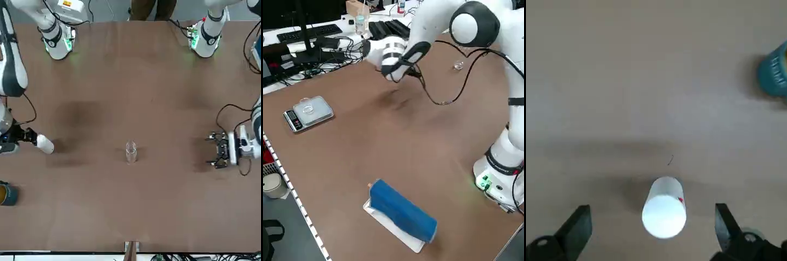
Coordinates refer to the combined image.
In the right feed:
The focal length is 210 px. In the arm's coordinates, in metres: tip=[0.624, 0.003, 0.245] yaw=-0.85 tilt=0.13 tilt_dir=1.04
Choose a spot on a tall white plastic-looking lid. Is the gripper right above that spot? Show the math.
Tall white plastic-looking lid: at (664, 216)
Spot straight below the gripper: (667, 162)
Error right in the picture ≈ 0.000 m
Error up in the picture ≈ -0.056 m
Picture right, in the arm's axes = (cos(yaw), sin(yaw)) = (cos(-0.85), sin(-0.85)) = (0.660, -0.751)
Picture up, in the arm's axes = (-sin(yaw), cos(yaw)) = (0.751, 0.660)
Move = error right * picture right + error up * picture up = 0.000 * (0.660, -0.751) + (-0.056) * (0.751, 0.660) = (-0.042, -0.037) m
Target = tip + move = (0.624, 0.003) + (-0.042, -0.037) = (0.582, -0.034) m
Distance to move = sqrt((-0.042)^2 + (-0.037)^2) = 0.056 m
Lined up (within 0.02 m)? 0.056 >= 0.02, so no
